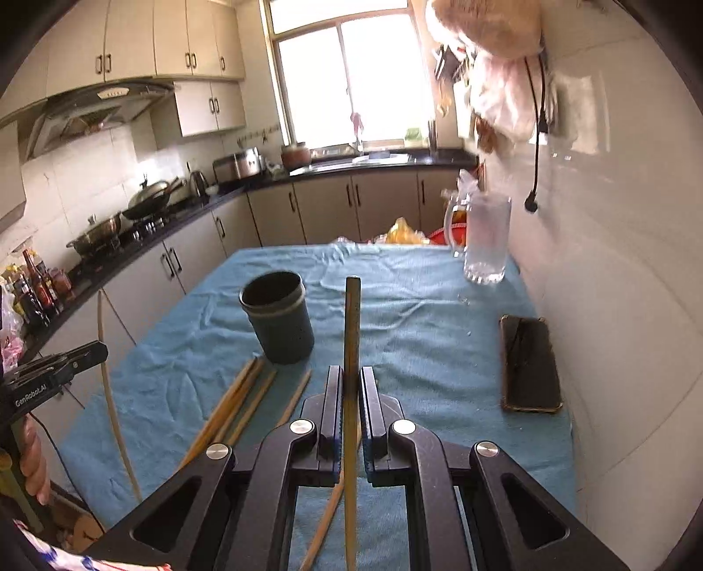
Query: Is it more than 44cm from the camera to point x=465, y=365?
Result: No
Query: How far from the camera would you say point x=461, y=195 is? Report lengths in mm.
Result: 1089
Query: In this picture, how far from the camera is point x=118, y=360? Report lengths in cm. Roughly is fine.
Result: 81
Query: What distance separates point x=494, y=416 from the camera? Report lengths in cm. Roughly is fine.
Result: 24
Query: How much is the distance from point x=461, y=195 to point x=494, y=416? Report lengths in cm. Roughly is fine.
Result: 111
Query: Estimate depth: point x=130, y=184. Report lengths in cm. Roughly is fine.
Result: 117
